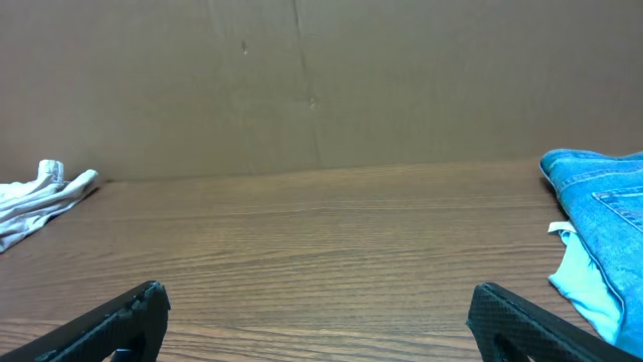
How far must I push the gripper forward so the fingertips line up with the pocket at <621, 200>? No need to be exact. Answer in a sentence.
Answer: Ignoring sideways offset, the pocket at <621, 200> is ahead of the fingertips along the tool axis by 252 millimetres.
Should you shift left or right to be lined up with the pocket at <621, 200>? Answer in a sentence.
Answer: To line up with the pocket at <621, 200>, the gripper must shift right.
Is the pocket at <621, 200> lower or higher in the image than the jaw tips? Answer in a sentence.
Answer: The pocket at <621, 200> is higher in the image.
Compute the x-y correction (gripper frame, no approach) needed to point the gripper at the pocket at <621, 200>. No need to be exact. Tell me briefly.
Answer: It's 340 millimetres right and 101 millimetres down.
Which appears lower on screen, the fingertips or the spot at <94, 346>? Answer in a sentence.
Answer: In the camera image, the spot at <94, 346> appears lower than the fingertips.
